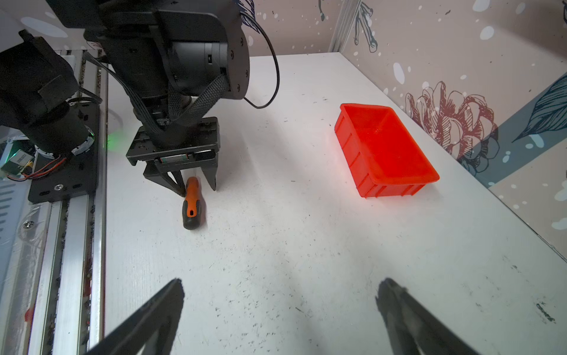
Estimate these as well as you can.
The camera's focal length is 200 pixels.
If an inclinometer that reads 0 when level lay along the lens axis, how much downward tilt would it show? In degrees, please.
53
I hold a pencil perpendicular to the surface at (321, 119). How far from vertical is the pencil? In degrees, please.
0
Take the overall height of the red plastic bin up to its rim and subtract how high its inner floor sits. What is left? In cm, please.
6
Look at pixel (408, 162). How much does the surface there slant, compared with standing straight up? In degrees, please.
4
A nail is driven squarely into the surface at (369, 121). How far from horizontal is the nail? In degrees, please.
3
